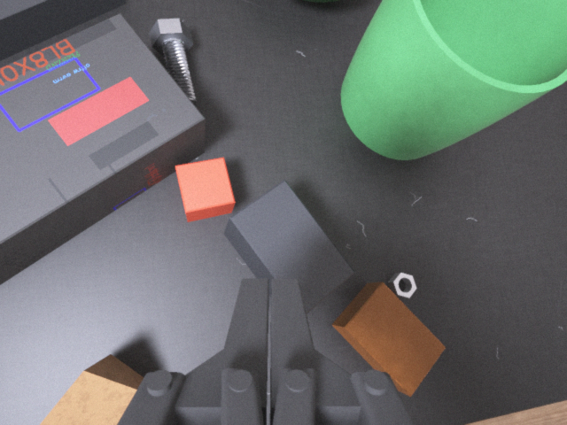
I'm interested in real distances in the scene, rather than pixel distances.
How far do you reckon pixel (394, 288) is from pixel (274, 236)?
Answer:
4 inches
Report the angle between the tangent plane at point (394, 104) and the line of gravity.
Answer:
3 deg
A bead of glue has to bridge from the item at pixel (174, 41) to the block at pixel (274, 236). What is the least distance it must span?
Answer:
3 inches
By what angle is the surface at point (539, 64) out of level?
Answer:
89 deg
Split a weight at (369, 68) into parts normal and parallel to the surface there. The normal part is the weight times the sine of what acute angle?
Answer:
3 deg
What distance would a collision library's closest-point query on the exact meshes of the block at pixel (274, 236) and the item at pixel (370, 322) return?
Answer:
1 inch
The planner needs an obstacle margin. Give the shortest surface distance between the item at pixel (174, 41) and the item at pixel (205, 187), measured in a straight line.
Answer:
2 inches
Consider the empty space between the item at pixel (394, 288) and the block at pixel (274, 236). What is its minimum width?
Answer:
2 inches
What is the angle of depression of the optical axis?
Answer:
72 deg
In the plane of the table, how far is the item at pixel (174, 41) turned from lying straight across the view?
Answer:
76 deg
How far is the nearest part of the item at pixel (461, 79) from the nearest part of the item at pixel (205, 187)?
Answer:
4 inches
